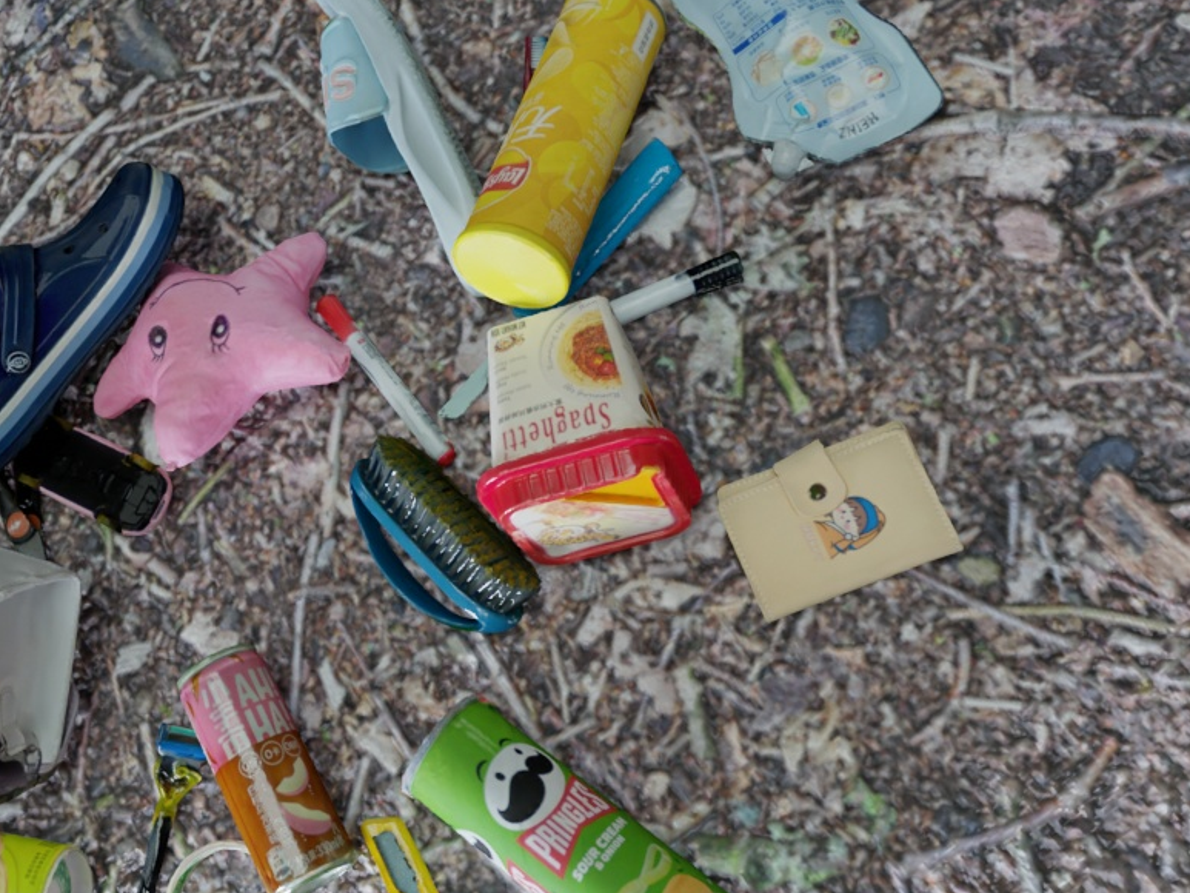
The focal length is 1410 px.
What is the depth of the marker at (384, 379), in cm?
92.4
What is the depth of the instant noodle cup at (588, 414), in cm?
82.7
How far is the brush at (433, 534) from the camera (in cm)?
86.6
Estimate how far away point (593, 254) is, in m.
0.890
